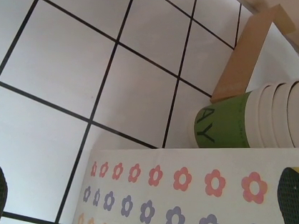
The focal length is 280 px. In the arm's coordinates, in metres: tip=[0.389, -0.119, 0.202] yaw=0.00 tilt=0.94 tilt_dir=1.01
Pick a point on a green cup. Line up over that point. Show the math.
Green cup: at (226, 121)
Spot straight below the gripper: (10, 167)
Error right in the picture ~ 0.202 m
Error up in the picture ~ 0.048 m
Picture right, in the arm's axes = (cos(yaw), sin(yaw)) = (cos(0.00), sin(0.00)) = (1.000, 0.000)
Picture up, in the arm's axes = (-sin(yaw), cos(yaw)) = (0.000, 1.000)
Move = error right * picture right + error up * picture up = 0.202 * (1.000, 0.000) + 0.048 * (0.000, 1.000) = (0.202, 0.048) m
Goal = tip + move = (0.389, -0.119) + (0.202, 0.048) = (0.591, -0.071) m
Distance to move = sqrt(0.202**2 + 0.048**2) = 0.208 m
Lined up to begin with (within 0.02 m)? 0.208 >= 0.02, so no
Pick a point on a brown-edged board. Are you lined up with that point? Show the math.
Brown-edged board: at (247, 54)
Spot straight below the gripper: (10, 167)
Error right in the picture ~ 0.304 m
Error up in the picture ~ 0.158 m
Picture right, in the arm's axes = (cos(yaw), sin(yaw)) = (cos(0.00), sin(0.00)) = (1.000, 0.000)
Picture up, in the arm's axes = (-sin(yaw), cos(yaw)) = (0.000, 1.000)
Move = error right * picture right + error up * picture up = 0.304 * (1.000, 0.000) + 0.158 * (0.000, 1.000) = (0.304, 0.158) m
Goal = tip + move = (0.389, -0.119) + (0.304, 0.158) = (0.693, 0.039) m
Distance to move = sqrt(0.304**2 + 0.158**2) = 0.343 m
Lined up (within 0.02 m)? 0.343 >= 0.02, so no
